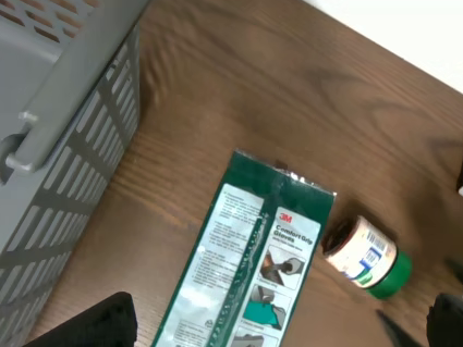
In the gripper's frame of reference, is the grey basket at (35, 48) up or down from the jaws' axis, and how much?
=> 41 millimeters up
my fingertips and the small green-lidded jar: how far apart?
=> 309 millimeters
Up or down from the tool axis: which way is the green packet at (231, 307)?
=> down
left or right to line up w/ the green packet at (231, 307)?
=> left
